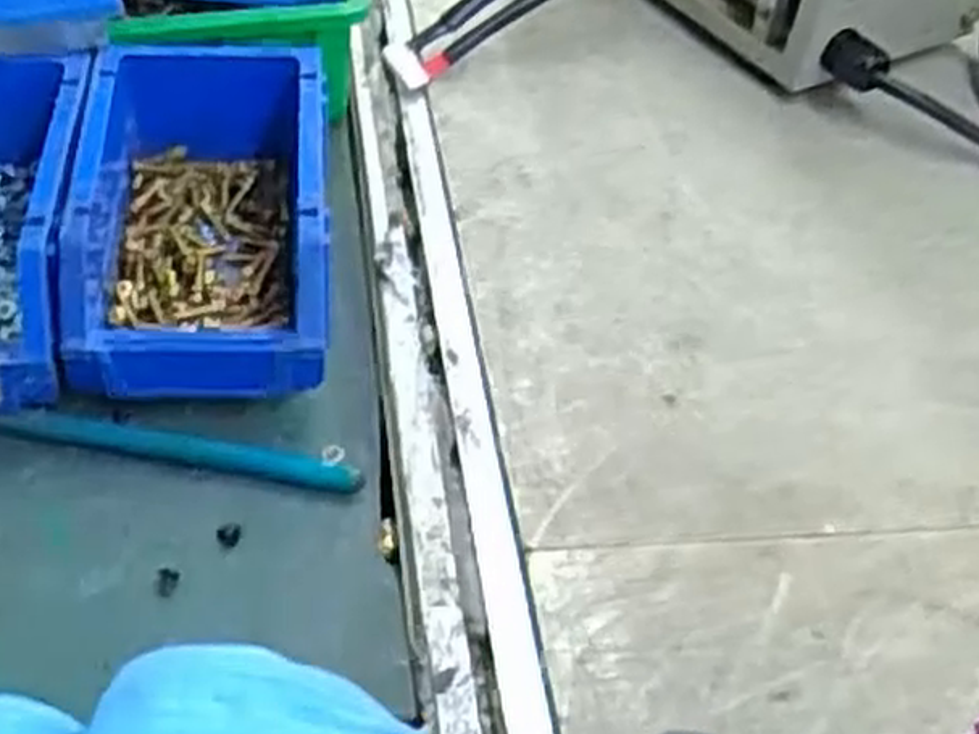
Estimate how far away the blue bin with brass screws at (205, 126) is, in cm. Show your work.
Edge pixels: (192, 46), (192, 402)
Actual size ≈ 15.0 cm
Size in the image = 402 - 46 = 356 px
Focal length ≈ 1210 px
Depth = focal length · actual size / size in the image = 1210 · 15.0 / 356 = 51.0 cm
